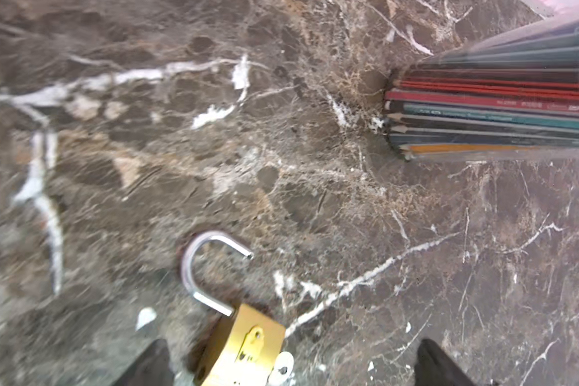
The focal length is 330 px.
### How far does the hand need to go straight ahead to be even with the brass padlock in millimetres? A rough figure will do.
70

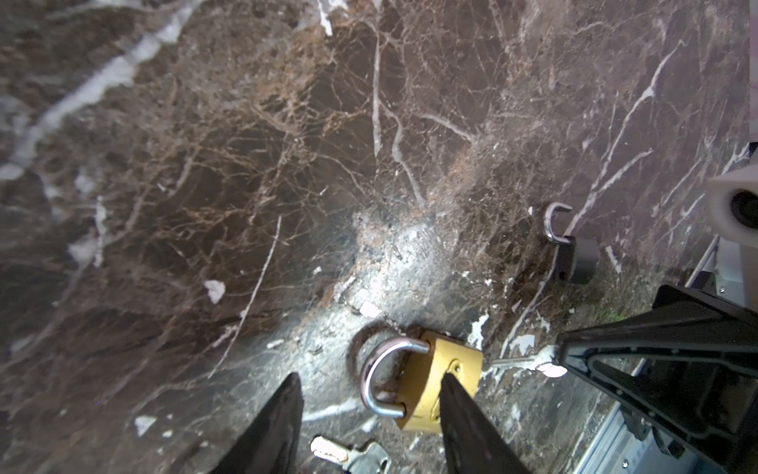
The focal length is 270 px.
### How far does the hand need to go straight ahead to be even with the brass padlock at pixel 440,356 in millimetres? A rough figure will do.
34

